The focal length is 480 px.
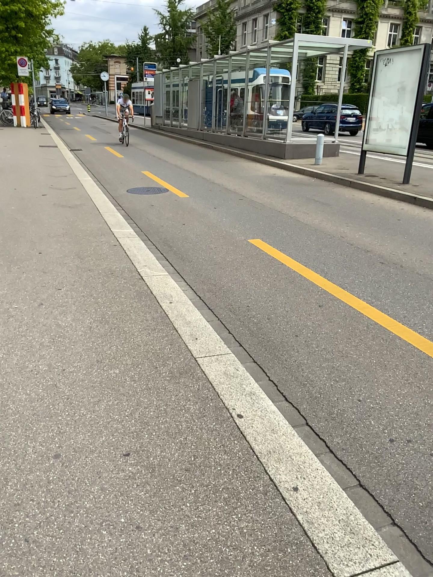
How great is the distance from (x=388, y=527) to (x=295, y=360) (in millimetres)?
1281

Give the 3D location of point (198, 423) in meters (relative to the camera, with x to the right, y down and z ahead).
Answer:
(-0.09, 0.64, 2.24)

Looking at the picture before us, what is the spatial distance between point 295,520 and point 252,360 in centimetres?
135

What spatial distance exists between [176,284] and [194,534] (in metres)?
2.62

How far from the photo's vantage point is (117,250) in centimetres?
478

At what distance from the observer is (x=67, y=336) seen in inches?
117

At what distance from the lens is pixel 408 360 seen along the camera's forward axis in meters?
3.01

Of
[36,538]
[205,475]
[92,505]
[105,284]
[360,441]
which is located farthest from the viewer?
[105,284]

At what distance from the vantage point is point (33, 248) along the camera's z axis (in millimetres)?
4629

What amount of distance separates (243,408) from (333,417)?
1.61ft

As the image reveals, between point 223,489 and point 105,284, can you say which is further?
point 105,284

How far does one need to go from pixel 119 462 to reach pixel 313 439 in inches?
36.9

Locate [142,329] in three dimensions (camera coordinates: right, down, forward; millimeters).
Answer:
(-495, 278, 3148)

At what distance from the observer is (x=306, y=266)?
15.6 ft

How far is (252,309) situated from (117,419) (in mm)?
1787

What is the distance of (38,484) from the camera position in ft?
5.99

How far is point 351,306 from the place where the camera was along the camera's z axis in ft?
12.5

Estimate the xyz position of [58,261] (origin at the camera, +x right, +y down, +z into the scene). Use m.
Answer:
(-1.43, -0.23, 4.32)

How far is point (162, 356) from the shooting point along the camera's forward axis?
9.27 feet

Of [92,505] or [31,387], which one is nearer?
[92,505]

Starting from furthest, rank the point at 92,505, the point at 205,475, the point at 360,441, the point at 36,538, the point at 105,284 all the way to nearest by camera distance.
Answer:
the point at 105,284
the point at 360,441
the point at 205,475
the point at 92,505
the point at 36,538

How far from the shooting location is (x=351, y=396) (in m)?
2.65

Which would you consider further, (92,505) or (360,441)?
(360,441)
